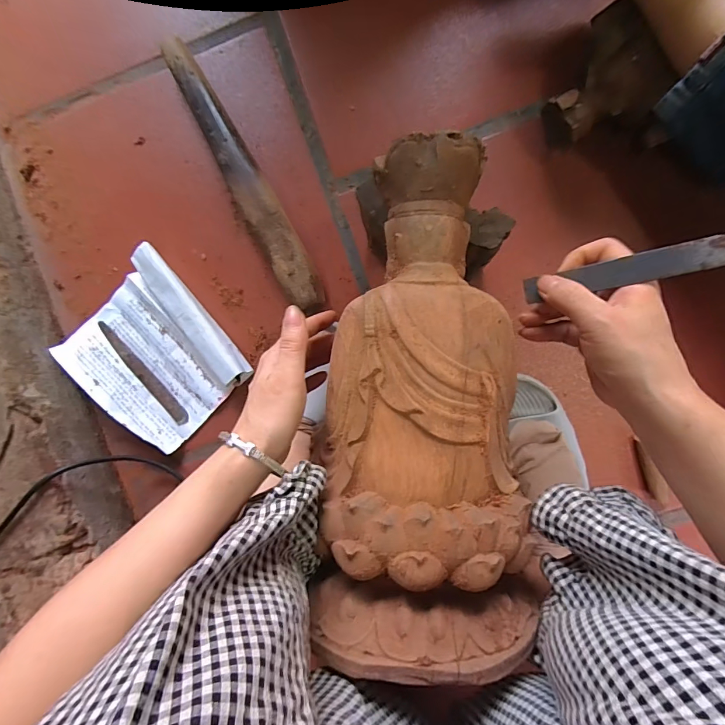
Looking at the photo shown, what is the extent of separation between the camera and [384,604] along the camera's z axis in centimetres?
30.2

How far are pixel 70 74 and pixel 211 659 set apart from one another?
0.765 meters

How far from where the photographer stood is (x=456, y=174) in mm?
289

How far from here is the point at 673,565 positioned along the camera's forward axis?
0.205 meters

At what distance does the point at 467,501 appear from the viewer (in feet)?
0.984

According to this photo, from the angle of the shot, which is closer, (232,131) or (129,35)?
(232,131)

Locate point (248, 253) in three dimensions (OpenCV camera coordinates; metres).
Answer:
(-0.152, -0.146, 0.533)

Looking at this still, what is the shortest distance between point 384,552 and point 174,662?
14.9cm

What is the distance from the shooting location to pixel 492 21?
19.78 inches

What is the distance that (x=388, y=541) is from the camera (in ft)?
0.923

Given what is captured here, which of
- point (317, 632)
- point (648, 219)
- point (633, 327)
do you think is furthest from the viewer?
point (648, 219)

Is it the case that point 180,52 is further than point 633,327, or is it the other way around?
point 180,52

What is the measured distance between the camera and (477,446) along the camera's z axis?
30.1cm

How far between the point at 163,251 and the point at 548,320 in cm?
48.5

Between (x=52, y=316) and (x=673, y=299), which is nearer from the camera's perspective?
(x=673, y=299)

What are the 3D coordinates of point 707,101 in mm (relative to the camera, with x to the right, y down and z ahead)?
(313, -236, 361)

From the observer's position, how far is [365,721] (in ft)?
0.803

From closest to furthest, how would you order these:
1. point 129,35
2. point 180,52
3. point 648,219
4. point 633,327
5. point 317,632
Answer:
point 633,327
point 317,632
point 648,219
point 180,52
point 129,35

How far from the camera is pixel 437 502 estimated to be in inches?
11.58

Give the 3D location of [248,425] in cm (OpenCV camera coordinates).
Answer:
(-8.2, 4.6, 28.8)

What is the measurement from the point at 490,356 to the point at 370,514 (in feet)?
0.481

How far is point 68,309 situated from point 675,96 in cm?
75.1

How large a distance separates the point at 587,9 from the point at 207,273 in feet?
1.864
